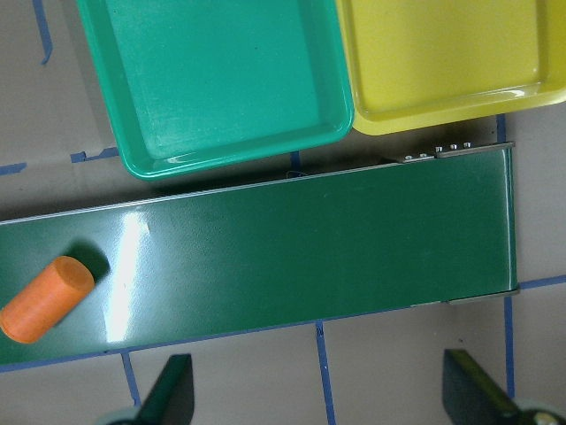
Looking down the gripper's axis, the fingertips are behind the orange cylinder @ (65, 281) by 231 millimetres.
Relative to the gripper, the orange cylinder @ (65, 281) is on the left.
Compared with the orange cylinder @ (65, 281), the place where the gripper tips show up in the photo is lower.
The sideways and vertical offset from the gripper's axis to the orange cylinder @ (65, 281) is 223 millimetres to the left and 34 millimetres down.
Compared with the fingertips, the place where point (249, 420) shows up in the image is lower.
